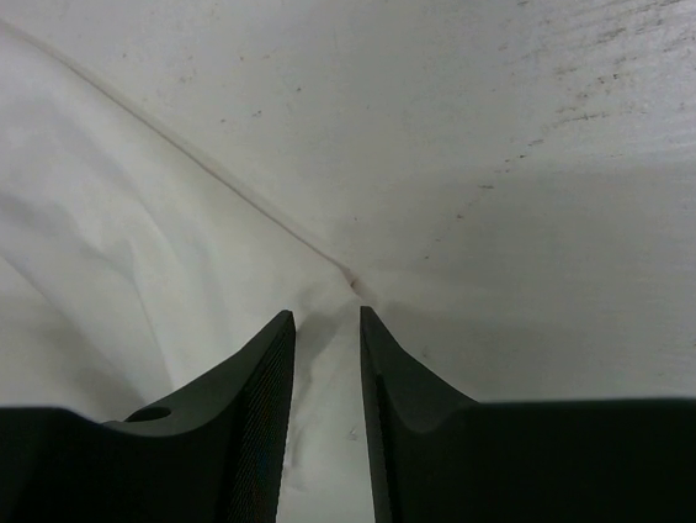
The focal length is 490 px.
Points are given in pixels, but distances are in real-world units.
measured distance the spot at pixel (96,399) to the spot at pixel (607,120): 29.9 centimetres
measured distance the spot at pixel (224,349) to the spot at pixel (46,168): 14.9 centimetres
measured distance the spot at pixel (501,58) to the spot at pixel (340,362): 11.4 centimetres
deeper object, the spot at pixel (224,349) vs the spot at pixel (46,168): the spot at pixel (46,168)
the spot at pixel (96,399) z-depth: 28.9 centimetres
